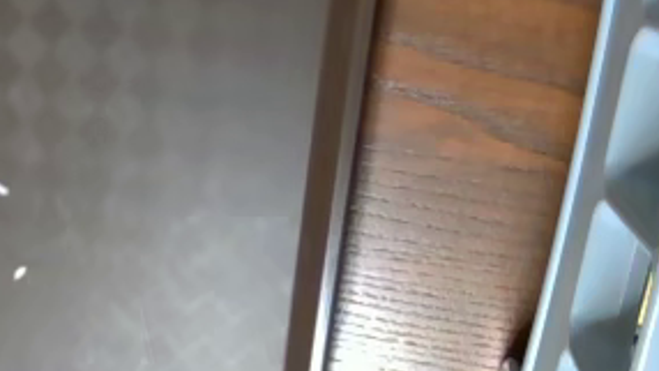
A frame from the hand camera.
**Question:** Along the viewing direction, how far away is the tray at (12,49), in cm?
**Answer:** approximately 24.5 centimetres

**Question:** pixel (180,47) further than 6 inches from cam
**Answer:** yes

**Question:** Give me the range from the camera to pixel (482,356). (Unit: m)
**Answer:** approximately 0.254 metres

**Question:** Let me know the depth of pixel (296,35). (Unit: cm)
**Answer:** approximately 23.1 centimetres

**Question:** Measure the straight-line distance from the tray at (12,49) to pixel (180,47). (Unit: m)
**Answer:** approximately 0.060 metres

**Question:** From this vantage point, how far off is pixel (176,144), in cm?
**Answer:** approximately 24.7 centimetres

